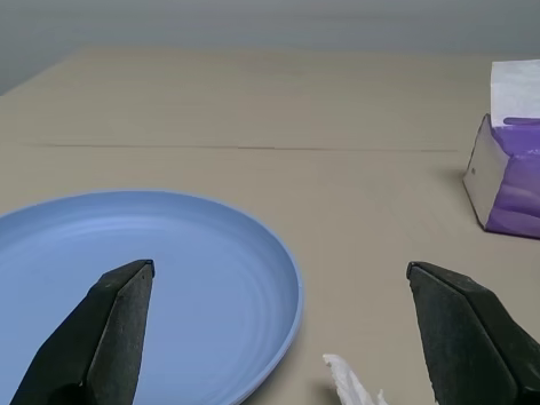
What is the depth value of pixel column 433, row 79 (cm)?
Roughly 76.1 centimetres.

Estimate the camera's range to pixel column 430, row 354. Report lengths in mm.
108 millimetres.

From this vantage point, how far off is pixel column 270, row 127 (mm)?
Pixel column 270, row 127 sits about 517 millimetres away.

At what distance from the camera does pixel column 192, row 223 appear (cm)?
About 29.1 centimetres.

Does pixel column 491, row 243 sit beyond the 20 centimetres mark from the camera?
yes

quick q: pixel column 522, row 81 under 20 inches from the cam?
yes

